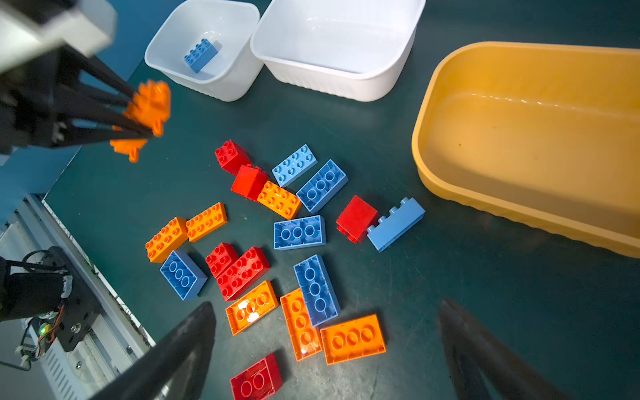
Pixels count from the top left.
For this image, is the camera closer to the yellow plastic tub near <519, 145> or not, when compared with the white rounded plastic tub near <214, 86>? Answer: Yep
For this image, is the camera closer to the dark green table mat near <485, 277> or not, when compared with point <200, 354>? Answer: Nope
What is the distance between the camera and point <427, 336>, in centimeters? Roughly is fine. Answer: 23 cm
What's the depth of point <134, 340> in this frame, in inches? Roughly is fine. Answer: 13 in
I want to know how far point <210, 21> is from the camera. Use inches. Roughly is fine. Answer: 19 in
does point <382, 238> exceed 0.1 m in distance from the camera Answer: Yep
